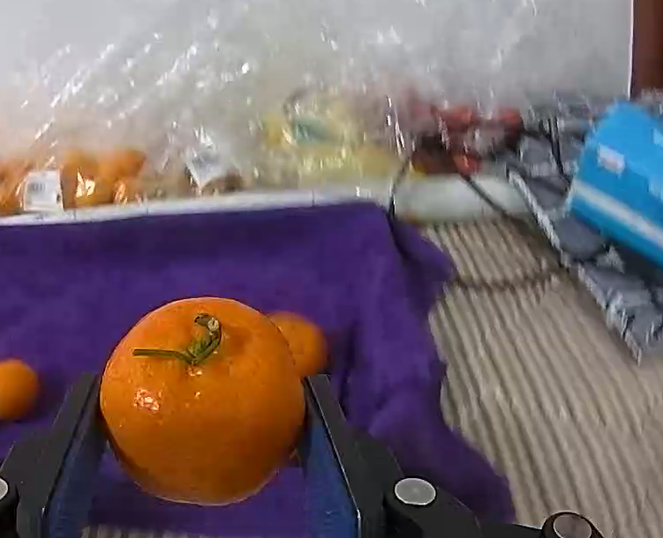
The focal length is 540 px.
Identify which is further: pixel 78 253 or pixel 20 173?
pixel 20 173

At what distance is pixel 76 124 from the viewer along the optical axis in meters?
0.44

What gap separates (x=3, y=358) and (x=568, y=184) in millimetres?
405

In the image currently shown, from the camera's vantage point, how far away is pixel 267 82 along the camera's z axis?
1.374 ft

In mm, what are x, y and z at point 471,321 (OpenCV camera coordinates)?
(85, 31, 319)

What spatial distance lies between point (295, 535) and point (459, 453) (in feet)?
0.26

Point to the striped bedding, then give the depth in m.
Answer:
(589, 488), 0.223 m

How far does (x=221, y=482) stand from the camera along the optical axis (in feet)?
0.32

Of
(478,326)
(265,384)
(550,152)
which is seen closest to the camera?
(265,384)

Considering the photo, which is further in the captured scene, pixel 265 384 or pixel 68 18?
pixel 68 18

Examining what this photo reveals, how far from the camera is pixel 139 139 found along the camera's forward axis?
1.473 feet

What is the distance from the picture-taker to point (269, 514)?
207mm

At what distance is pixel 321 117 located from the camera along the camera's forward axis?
0.40 metres

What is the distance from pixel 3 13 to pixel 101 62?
0.14 metres

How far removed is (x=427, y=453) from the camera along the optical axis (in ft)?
0.69

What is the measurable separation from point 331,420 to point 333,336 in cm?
20.2

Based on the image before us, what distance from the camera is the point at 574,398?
266 millimetres

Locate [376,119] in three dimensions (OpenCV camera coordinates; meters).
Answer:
(0.034, -0.102, 0.367)
